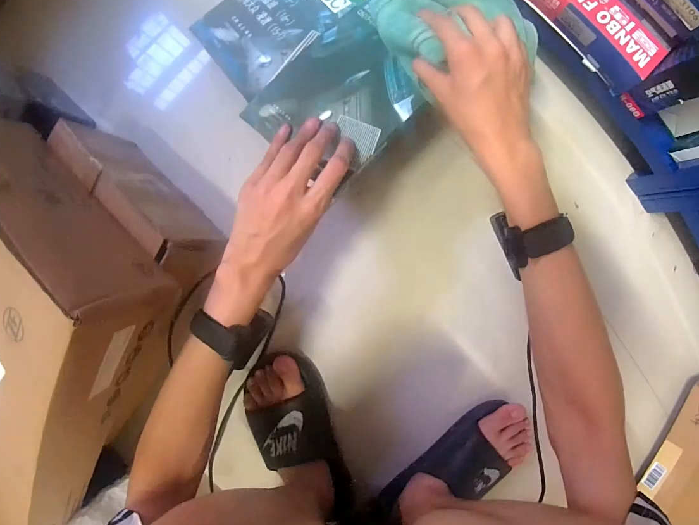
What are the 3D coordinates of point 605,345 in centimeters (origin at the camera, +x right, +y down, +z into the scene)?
(21.4, 6.6, 27.0)

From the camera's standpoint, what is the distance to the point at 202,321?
0.357 m

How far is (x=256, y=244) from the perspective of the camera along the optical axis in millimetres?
354

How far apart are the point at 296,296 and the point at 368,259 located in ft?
0.366

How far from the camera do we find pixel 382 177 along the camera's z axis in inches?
20.48

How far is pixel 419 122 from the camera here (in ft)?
1.670

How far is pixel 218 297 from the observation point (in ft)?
1.175

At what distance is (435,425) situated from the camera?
1.732ft

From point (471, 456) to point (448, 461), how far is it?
0.036 m

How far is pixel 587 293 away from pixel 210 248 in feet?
1.358

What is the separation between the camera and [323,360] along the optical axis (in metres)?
0.534

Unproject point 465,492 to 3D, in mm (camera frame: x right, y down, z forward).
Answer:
(159, 326, 466)

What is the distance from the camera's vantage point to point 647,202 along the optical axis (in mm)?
463

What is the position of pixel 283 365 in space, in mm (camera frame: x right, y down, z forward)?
(-90, 135, 502)

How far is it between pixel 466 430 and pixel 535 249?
339 millimetres

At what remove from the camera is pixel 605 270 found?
507 mm

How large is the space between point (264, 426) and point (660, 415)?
68.6 cm
